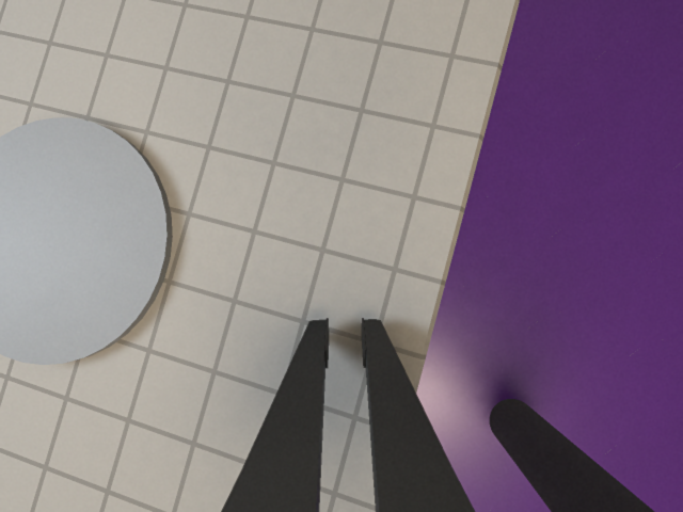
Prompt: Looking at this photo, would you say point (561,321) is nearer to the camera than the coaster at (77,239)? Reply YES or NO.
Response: NO

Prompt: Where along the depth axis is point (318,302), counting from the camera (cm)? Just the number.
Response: 13.9

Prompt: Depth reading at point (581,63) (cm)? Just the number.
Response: 74.1

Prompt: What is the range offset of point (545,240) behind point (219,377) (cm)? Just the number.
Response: 58.3

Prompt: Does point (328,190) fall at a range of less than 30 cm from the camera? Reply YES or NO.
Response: YES

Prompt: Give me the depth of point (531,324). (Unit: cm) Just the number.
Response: 71.5

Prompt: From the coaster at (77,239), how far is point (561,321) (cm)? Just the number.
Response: 79.8

